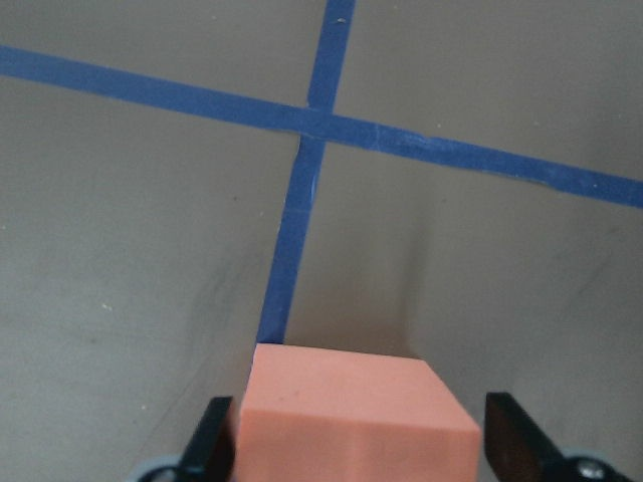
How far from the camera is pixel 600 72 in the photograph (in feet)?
0.56

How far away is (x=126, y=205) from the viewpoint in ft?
0.55

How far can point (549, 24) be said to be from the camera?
170 millimetres

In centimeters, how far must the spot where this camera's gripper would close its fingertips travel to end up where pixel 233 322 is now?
5.4

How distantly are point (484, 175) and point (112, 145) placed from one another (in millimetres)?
136

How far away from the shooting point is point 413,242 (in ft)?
0.57

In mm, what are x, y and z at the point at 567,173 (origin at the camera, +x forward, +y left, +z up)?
(174, -91, 26)

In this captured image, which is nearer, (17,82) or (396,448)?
(396,448)

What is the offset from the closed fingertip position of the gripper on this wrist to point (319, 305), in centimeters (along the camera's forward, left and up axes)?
(1.2, 1.3, 3.4)

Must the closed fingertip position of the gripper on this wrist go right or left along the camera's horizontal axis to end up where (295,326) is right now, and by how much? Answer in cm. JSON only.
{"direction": "left", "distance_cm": 2.2}

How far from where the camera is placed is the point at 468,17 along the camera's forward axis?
0.554ft

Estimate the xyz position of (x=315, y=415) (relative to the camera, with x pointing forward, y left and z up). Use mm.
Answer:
(109, 2, -40)

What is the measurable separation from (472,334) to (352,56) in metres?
0.11

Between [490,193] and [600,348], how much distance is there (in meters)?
0.07

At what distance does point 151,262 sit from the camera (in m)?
0.17

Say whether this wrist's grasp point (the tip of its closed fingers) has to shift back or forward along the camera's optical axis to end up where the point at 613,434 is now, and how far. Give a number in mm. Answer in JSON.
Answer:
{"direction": "forward", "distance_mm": 20}

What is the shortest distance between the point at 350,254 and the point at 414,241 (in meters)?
0.02

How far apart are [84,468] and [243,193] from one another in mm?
118

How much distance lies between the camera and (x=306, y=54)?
167 millimetres

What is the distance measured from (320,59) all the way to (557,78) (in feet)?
0.29

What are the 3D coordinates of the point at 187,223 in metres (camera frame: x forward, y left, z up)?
(0.169, 0.049, 0.007)

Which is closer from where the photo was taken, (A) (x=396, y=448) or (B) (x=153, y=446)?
(A) (x=396, y=448)

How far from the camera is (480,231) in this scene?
17.4cm

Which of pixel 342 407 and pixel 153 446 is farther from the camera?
pixel 153 446

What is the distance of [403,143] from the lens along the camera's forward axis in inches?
6.72
